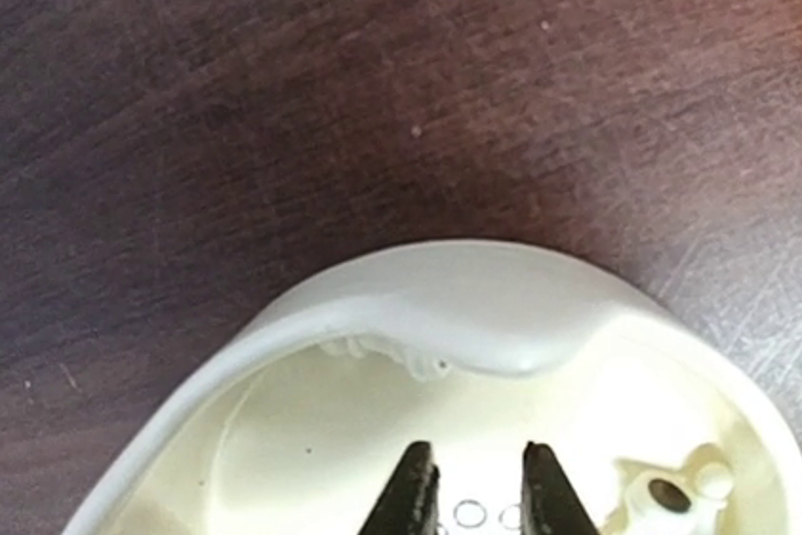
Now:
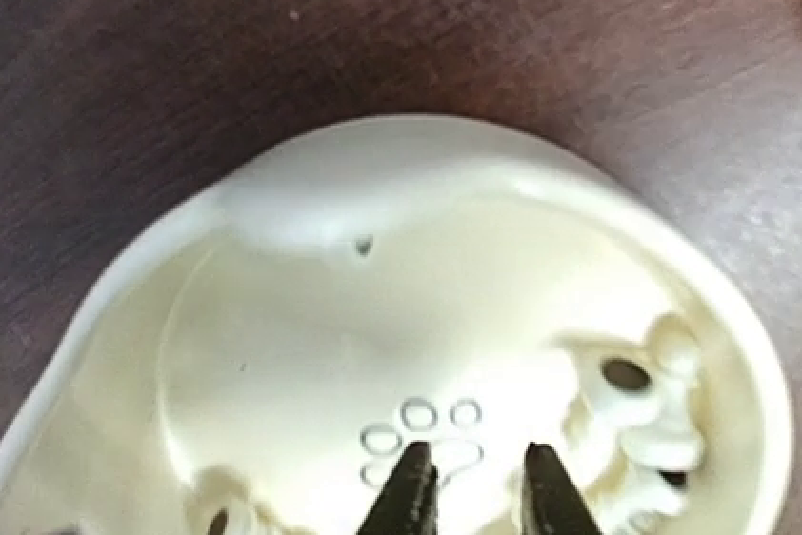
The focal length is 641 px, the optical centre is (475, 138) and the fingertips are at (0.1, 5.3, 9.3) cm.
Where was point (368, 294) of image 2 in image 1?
[441, 400]
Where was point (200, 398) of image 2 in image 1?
[259, 473]
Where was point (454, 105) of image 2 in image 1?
[549, 238]
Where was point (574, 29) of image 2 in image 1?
[663, 183]
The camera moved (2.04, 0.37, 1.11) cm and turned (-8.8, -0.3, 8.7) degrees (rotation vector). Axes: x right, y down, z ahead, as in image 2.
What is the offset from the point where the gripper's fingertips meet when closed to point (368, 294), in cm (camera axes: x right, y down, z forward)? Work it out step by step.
Same point in image 1: (441, 400)
Lens distortion: significant, but it mostly cancels in the depth
Corrected for the turn = (441, 400) rotated by (8.8, 0.3, -8.7) degrees = (477, 293)
Shift in x = 477 − 368 = 109 px
Pixels from centre = 477 − 475 = 2 px
Depth = (focal length × move right − pixels from centre × move ahead) ÷ shift = (641 × 2.04 − 2 × 1.11) ÷ 109 = (1307.64 − 2.22) ÷ 109 = 1305.42 ÷ 109 = 12.0 cm
Right of the camera = (x − centre x) × depth ÷ focal length = (368 − 475) × 12.0 ÷ 641 = -2.0 cm
Down from the camera = (y − centre y) × depth ÷ focal length = (294 − 138) × 12.0 ÷ 641 = 2.9 cm
From the fingertips = (right, down, depth) − fingertips = (-2.0, 2.9, 12.0) − (0.1, 5.3, 9.3) = (-2.1, -2.4, 2.7) cm
Between the fingers? no
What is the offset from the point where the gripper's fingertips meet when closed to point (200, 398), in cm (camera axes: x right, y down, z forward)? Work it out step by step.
Same point in image 1: (259, 473)
Lens distortion: too large to triangulate
Estimated depth ≈ 11.4 cm
Right of the camera ≈ -5.5 cm
Down from the camera ≈ 5.2 cm
From the fingertips = (right, down, depth) − fingertips = (-5.5, 5.2, 11.4) − (0.1, 5.3, 9.3) = (-5.6, -0.1, 2.1) cm
Between the fingers? no
